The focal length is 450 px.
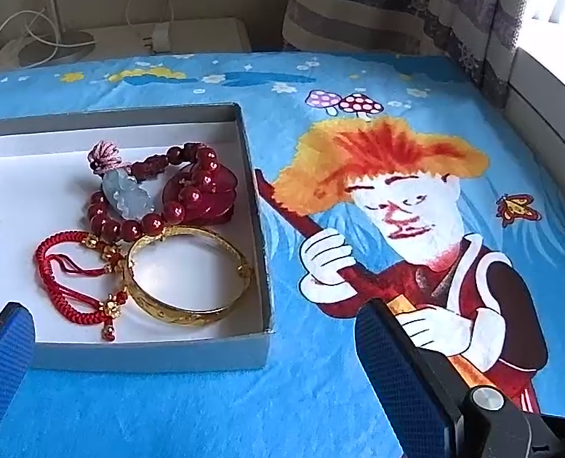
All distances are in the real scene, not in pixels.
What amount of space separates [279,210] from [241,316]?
0.081 meters

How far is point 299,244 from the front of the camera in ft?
0.828

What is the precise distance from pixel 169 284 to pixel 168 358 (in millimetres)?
52

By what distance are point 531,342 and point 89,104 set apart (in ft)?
1.174

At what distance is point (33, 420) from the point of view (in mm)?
164

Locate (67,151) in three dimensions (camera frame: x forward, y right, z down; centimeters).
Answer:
(28.3, -14.9, -5.3)

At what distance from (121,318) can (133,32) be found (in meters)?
0.751

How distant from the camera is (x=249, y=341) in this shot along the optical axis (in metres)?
0.172

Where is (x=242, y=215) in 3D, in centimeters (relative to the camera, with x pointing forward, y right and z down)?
(24.4, -2.2, -0.7)

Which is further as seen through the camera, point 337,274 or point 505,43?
point 505,43

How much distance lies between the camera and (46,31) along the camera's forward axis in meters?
0.729

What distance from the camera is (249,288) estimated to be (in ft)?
0.720

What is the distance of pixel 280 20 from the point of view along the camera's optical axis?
0.876 metres

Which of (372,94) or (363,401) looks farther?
(372,94)

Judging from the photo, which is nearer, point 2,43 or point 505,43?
point 505,43

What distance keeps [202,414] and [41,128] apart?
0.723ft

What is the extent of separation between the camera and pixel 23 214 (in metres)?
0.242

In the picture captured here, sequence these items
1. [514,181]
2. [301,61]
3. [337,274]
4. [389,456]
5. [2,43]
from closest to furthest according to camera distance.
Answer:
[389,456] < [337,274] < [514,181] < [301,61] < [2,43]

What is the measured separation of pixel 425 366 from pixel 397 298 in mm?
151

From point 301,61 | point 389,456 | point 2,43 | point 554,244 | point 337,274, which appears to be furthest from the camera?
point 2,43

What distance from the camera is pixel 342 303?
0.226m

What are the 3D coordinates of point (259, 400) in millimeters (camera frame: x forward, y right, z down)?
(187, -8, 75)

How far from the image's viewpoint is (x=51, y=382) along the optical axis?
6.99 inches
